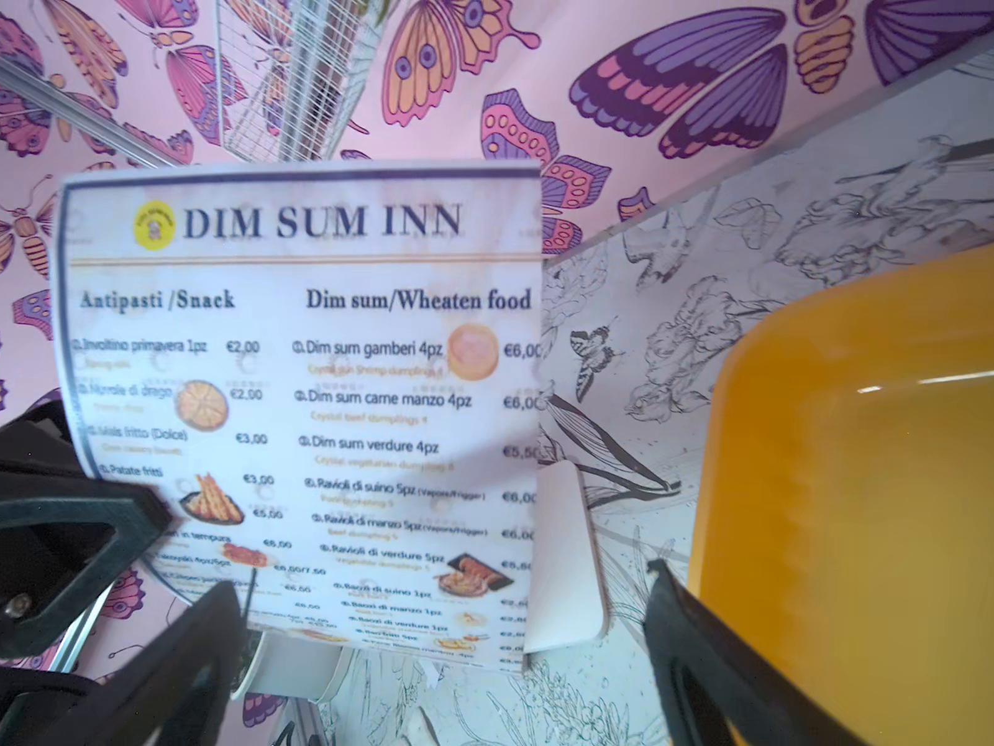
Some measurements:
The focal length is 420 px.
Checking alignment with the pale Special Menu at (296, 317): does the arm go left or right?
left
Checking alignment with the yellow tray at (871, 557): does the arm go left or right?
right
Quick one: depth of the pale Special Menu at (296, 317), in cm?
10.8 centimeters
Determine if the end effector, advanced 4 centimeters along its pointing direction, would still be short of the yellow tray at (871, 557). Yes or no?
yes
In image space from the wrist cam, does the gripper go up or down toward the pale Special Menu at (296, 317)?
up
